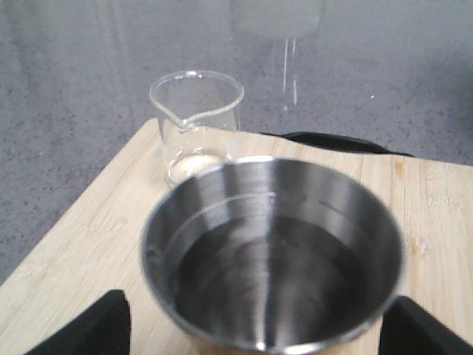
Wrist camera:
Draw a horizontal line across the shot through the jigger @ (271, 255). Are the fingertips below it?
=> yes
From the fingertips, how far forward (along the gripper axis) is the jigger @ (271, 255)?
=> 0.01 m
